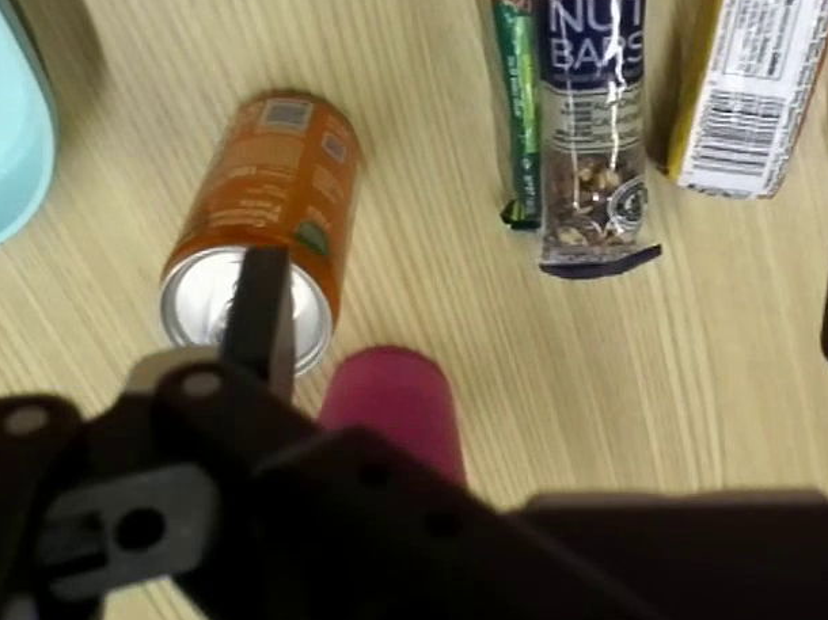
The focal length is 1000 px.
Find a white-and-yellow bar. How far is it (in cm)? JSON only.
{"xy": [766, 31], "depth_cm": 33.2}
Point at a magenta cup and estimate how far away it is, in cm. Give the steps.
Location: (399, 411)
Endpoints: (333, 373), (458, 425)
Span in the image = √((458 - 333)² + (425 - 373)²) = 135 px
Physical span ≈ 5.8 cm
Depth = focal length × physical span / span in the image = 1000 × 5.8 / 135 = 43.0 cm
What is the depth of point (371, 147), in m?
0.387
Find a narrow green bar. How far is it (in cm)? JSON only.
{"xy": [519, 99], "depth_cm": 35.0}
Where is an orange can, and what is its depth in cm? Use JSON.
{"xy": [277, 181], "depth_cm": 32.2}
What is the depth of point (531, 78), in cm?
34.4
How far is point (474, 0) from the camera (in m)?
0.354
